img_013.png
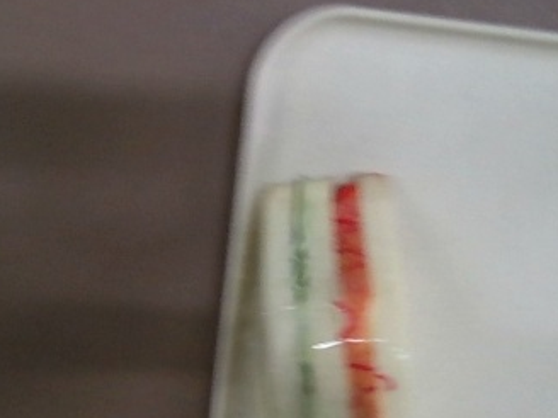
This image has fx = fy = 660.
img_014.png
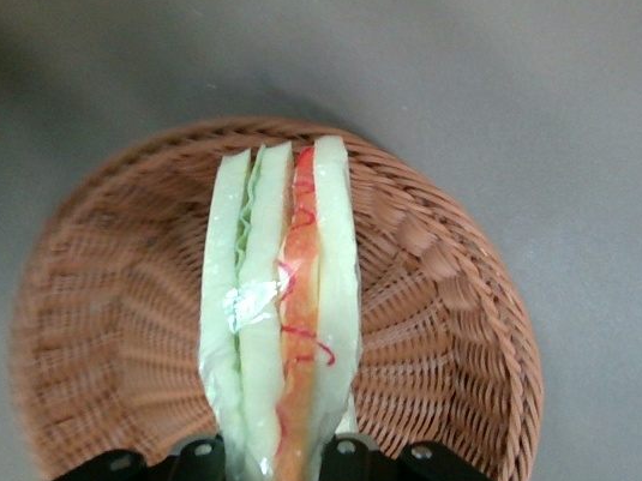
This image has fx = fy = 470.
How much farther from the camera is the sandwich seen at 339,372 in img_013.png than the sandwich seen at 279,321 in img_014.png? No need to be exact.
11 cm
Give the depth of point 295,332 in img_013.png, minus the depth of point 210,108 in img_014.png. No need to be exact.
-4 cm
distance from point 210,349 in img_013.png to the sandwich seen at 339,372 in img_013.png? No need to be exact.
9 cm
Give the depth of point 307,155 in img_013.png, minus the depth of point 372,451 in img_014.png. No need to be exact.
17 cm
